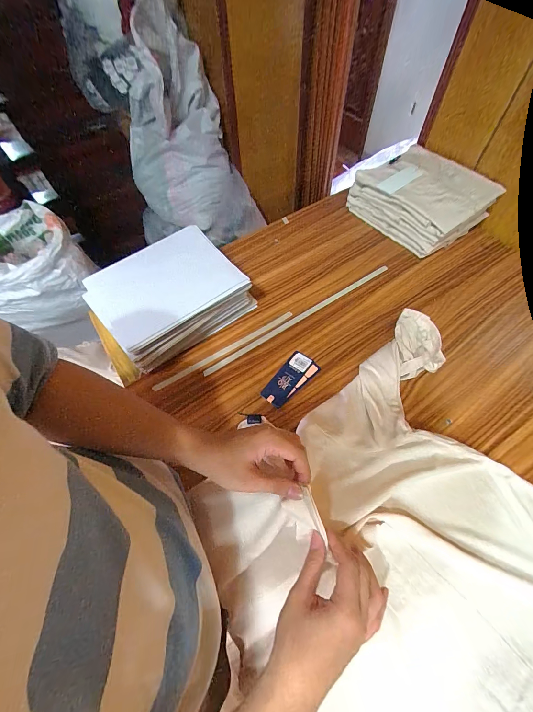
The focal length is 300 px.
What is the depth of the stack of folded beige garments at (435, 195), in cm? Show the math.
Edges: (361, 169), (463, 235)
True size: about 29.5 cm
Apparent size = sqrt((463 - 361)^2 + (235 - 169)^2) = 121 px
Distance = focal length * true size / apparent size = 300 * 29.5 / 121 = 73.1 cm
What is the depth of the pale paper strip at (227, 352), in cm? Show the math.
Edges: (152, 390), (291, 315)
True size: about 31.9 cm
Apparent size = sqrt((291 - 152)^2 + (390 - 315)^2) = 158 px
Distance = focal length * true size / apparent size = 300 * 31.9 / 158 = 60.6 cm
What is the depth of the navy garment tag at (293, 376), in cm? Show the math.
Edges: (310, 358), (269, 403)
True size: about 11.4 cm
Apparent size = sqrt((310 - 269)^2 + (403 - 358)^2) = 61 px
Distance = focal length * true size / apparent size = 300 * 11.4 / 61 = 56.1 cm
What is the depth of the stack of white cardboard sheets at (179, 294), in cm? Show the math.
Edges: (106, 330), (232, 263)
True size: about 29.2 cm
Apparent size = sqrt((232 - 106)^2 + (330 - 263)^2) = 143 px
Distance = focal length * true size / apparent size = 300 * 29.2 / 143 = 61.3 cm
